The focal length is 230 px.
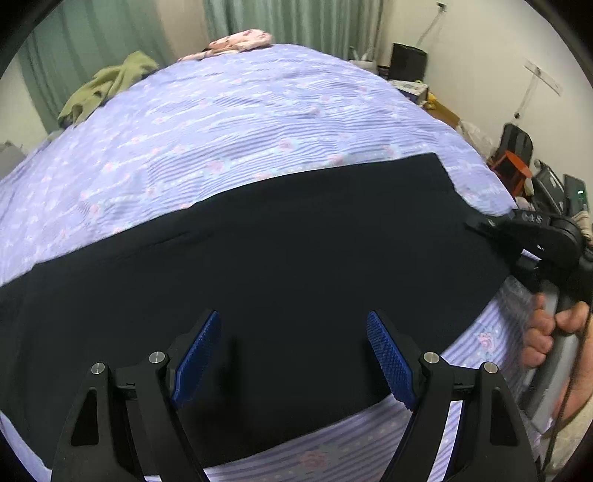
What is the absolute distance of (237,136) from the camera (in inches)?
10.48

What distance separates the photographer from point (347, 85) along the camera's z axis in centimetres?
39.6

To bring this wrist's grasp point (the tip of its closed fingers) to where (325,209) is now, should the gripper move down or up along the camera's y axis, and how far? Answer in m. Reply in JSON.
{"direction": "up", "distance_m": 0.073}

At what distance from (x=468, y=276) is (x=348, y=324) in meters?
0.133

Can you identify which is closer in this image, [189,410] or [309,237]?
[189,410]

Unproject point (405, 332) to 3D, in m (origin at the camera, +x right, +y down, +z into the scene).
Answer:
(0.082, 0.059, 0.145)

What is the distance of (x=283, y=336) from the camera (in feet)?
0.477

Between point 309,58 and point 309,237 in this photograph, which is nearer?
point 309,237

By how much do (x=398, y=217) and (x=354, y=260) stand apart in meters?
0.070

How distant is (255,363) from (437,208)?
0.751 ft

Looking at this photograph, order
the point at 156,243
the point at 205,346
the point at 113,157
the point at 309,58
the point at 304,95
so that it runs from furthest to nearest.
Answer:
the point at 309,58, the point at 304,95, the point at 113,157, the point at 156,243, the point at 205,346

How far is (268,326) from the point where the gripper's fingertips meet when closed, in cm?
2.9

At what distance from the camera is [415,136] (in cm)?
29.1

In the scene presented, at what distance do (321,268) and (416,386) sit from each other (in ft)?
0.386

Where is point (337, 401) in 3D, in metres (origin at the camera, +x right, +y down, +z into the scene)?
(0.029, 0.097, 0.123)

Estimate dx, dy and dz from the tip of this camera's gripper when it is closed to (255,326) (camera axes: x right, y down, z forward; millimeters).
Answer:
(-25, 16, 18)

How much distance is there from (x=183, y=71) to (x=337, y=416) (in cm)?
95.6

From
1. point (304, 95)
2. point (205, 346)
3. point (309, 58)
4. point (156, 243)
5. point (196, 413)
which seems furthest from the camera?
point (309, 58)

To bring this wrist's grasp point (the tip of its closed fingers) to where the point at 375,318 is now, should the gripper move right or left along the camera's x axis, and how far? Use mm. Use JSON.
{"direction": "right", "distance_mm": 42}

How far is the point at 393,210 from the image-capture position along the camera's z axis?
20.3 centimetres

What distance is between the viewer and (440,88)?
1331 mm

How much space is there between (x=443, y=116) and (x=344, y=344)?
2.161m

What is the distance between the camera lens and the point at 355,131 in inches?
11.09

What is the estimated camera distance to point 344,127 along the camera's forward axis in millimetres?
286

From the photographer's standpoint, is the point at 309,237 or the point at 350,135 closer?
the point at 309,237

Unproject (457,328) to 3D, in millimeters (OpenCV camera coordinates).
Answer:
(136, 64, 146)

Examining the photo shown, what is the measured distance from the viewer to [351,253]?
17.8 centimetres
